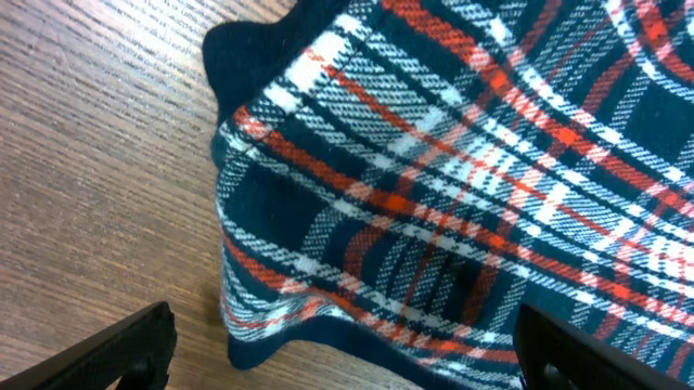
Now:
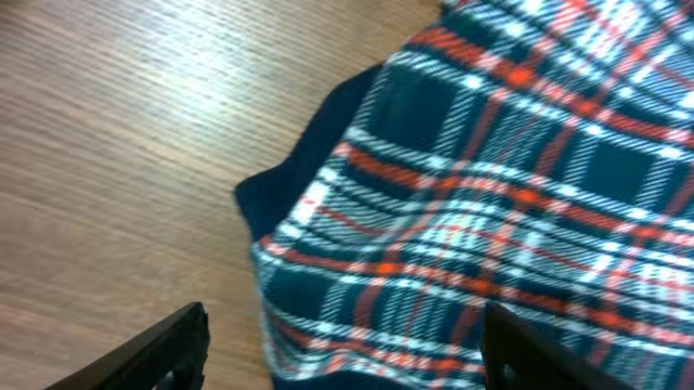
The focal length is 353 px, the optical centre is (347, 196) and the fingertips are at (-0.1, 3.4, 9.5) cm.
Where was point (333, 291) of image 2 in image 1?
[320, 221]
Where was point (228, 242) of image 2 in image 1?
[180, 152]
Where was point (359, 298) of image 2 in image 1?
[353, 241]
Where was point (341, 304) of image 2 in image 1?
[328, 243]
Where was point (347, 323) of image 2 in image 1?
[335, 266]
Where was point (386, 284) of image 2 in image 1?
[390, 228]
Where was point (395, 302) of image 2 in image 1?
[396, 256]
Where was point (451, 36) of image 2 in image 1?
out of view
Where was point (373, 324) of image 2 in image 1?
[366, 279]
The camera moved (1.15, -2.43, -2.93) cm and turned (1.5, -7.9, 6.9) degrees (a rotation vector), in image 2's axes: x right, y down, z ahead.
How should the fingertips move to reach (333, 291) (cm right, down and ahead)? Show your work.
Same point in image 1: (320, 221)
Lens distortion: small
Without the rotation = (320, 221) rotated by (-1.5, 7.9, -6.9) degrees = (372, 230)
Disparity in y = 230 - 291 = -61 px
Pixels from centre = 230 - 196 = 34 px
Depth = (focal length × move down - pixels from centre × move ahead) / disparity = (353 × (-2.43) - 34 × (-2.93)) / (-61) = (-857.79 - (-99.62)) / (-61) = -758.17 / (-61) = 12.4 cm
Right of the camera = (x - centre x) × depth / focal length = (333 - 347) × 12.4 / 353 = -0.5 cm
Down from the camera = (y - centre y) × depth / focal length = (291 - 196) × 12.4 / 353 = 3.3 cm
From the fingertips = (right, down, depth) - fingertips = (-0.5, 3.3, 12.4) - (-0.1, 3.4, 9.5) = (-0.4, -0.1, 2.9) cm
If I closed now, would that point be between the fingertips? no
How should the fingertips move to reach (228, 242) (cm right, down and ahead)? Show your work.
Same point in image 1: (180, 152)
Lens distortion: small
Without the rotation = (180, 152) rotated by (-1.5, 7.9, -6.9) degrees = (233, 180)
Disparity in y = 180 - 242 = -62 px
Pixels from centre = 180 - 196 = -16 px
Depth = (focal length × move down - pixels from centre × move ahead) / disparity = (353 × (-2.43) - (-16) × (-2.93)) / (-62) = (-857.79 - 46.88) / (-62) = -904.67 / (-62) = 14.6 cm
Right of the camera = (x - centre x) × depth / focal length = (228 - 347) × 14.6 / 353 = -4.9 cm
Down from the camera = (y - centre y) × depth / focal length = (242 - 196) × 14.6 / 353 = 1.9 cm
From the fingertips = (right, down, depth) - fingertips = (-4.9, 1.9, 14.6) - (-0.1, 3.4, 9.5) = (-4.8, -1.5, 5.1) cm
If I closed now, would that point be between the fingertips? no
